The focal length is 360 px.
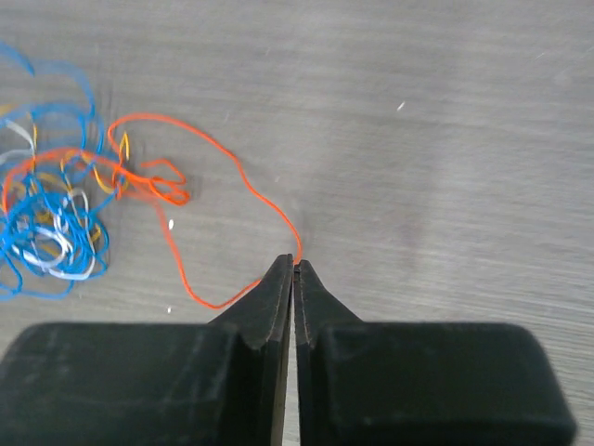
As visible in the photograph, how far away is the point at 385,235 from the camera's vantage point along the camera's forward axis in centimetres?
23.9

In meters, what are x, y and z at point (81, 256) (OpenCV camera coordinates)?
(-0.156, 0.025, 0.258)

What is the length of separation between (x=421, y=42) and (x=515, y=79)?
0.202 ft

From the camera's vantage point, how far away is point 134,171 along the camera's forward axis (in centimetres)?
25.3

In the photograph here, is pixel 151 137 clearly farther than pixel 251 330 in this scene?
Yes

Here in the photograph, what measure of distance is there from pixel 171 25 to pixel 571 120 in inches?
10.28

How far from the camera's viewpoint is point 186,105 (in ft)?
0.801

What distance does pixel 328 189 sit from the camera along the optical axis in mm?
240

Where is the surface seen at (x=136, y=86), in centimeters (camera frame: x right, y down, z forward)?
(-11.1, -9.3, 24.7)

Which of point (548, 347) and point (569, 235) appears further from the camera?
point (569, 235)

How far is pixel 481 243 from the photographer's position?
0.763ft

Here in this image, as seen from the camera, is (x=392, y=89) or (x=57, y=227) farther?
(x=57, y=227)

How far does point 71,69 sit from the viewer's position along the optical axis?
0.250 meters

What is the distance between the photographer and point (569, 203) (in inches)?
8.82

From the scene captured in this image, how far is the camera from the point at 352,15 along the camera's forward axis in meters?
0.227

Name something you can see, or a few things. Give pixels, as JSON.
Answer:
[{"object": "orange cable", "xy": [162, 190]}]

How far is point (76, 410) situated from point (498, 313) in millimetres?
258
